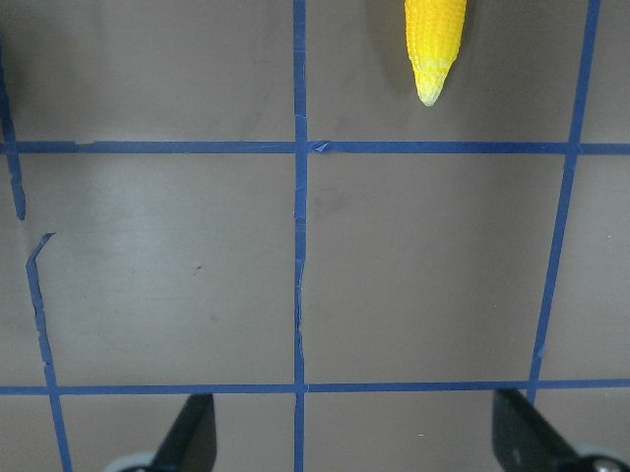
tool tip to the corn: 277 mm
